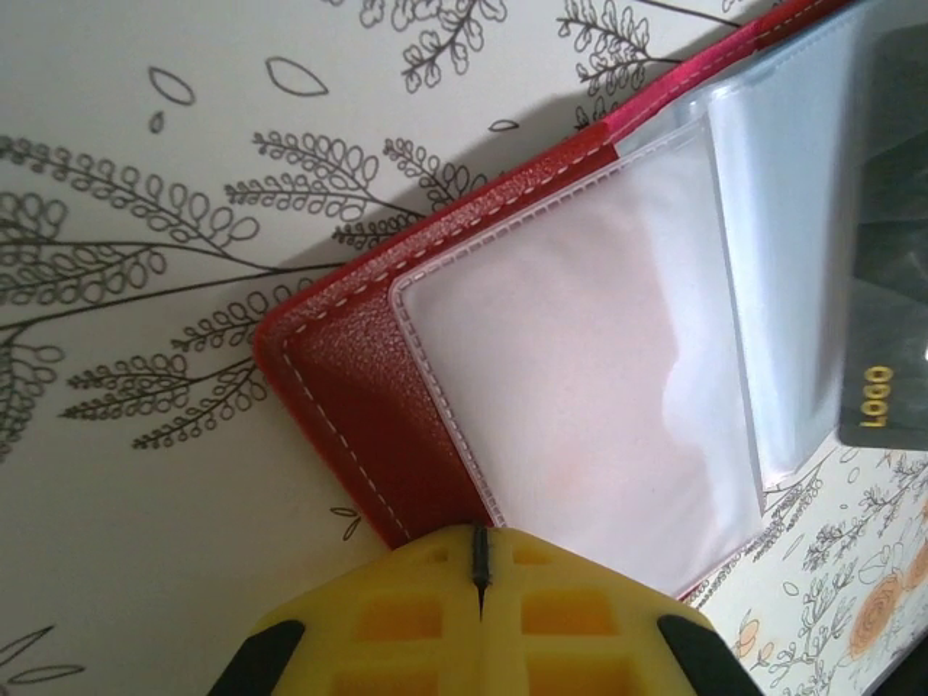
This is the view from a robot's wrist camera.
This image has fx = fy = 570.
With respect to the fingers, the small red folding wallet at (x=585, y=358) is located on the right.
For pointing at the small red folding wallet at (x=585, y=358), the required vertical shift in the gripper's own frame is up.
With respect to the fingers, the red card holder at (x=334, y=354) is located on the left.
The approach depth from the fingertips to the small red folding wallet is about 0.012 m.
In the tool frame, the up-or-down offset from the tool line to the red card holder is 0.040 m up.
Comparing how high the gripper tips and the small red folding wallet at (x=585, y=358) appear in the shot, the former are lower.
